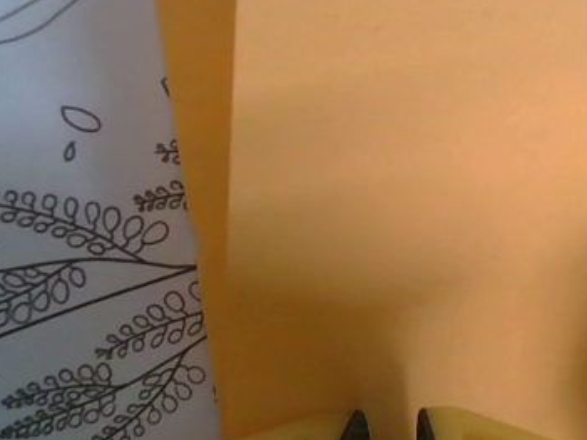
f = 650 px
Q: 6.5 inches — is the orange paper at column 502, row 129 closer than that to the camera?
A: yep
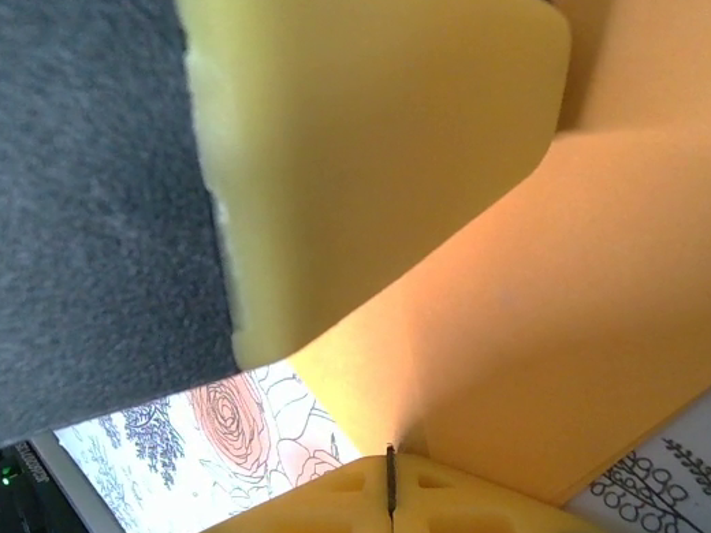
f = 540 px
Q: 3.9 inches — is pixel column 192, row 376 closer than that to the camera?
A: yep
